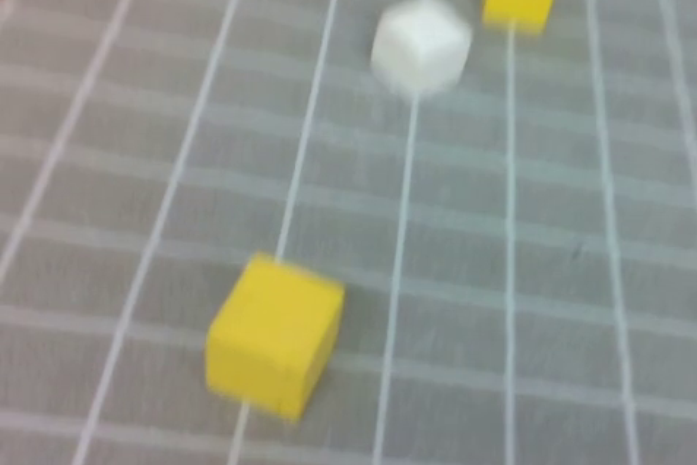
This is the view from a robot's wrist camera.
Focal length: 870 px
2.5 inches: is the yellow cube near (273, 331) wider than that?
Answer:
nope
